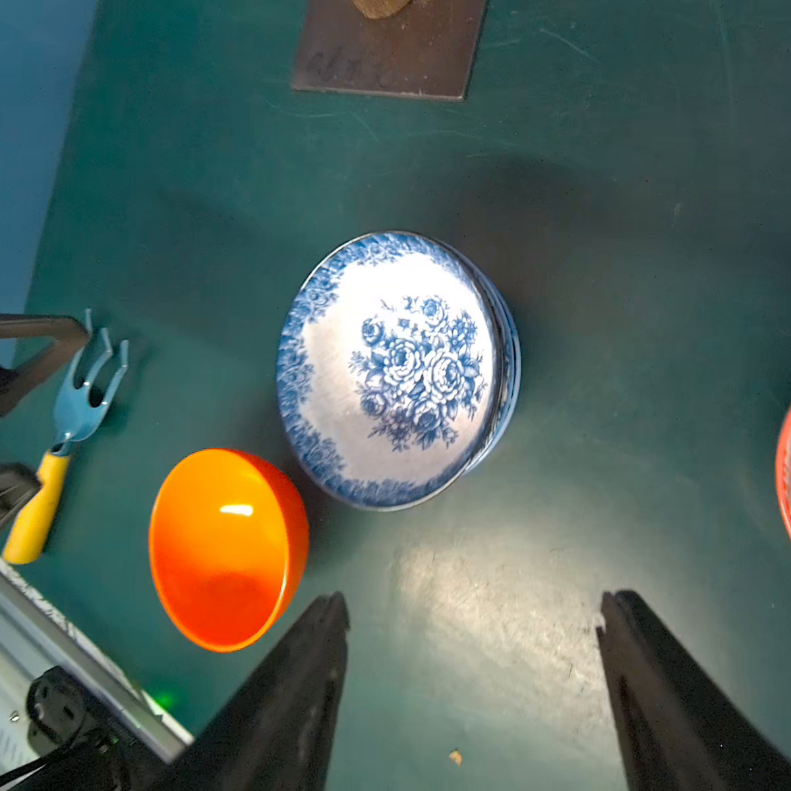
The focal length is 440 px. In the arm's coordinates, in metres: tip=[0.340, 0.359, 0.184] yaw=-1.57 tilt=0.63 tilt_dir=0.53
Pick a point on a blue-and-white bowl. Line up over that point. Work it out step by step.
Blue-and-white bowl: pixel (396, 391)
Going straight down, the gripper lands at: (575, 499)
Offset right in the picture ≈ -0.083 m
Offset up in the picture ≈ 0.055 m
Picture right, in the arm's axes = (cos(yaw), sin(yaw)) = (cos(-1.57), sin(-1.57)) = (0.001, -1.000)
Picture up, in the arm's axes = (-sin(yaw), cos(yaw)) = (1.000, 0.001)
Move = offset right * picture right + offset up * picture up = -0.083 * (0.001, -1.000) + 0.055 * (1.000, 0.001) = (0.055, 0.083) m
Goal = tip + move = (0.340, 0.359) + (0.055, 0.083) = (0.395, 0.442) m
Length of the move = sqrt(0.055^2 + 0.083^2) = 0.100 m
Lined up to begin with (within 0.02 m)? 0.100 >= 0.02, so no
